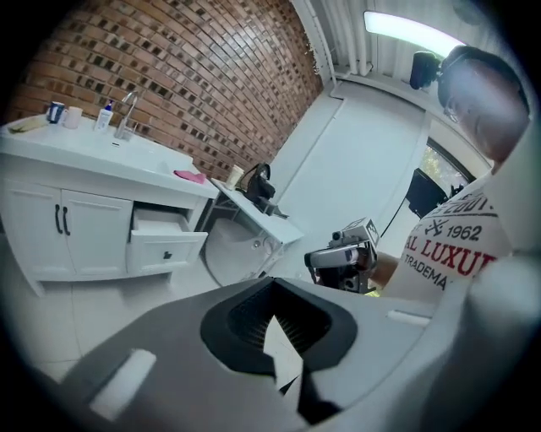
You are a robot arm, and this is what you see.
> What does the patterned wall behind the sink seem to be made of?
It seems to be made of brick, or tiles that look like brick.
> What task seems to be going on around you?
A person seems to be holding a gripper-like device near a sink cabinet, perhaps to record a demonstration, but the exact task isn't clear.
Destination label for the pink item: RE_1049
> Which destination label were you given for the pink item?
RE_1049
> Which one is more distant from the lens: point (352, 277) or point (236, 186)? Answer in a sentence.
Seen from the camera, of point (352, 277) and point (236, 186) the further one is point (236, 186).
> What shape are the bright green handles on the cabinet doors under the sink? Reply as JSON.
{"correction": "the cabinet door handles are black, not bright green", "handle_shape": "long and slim"}
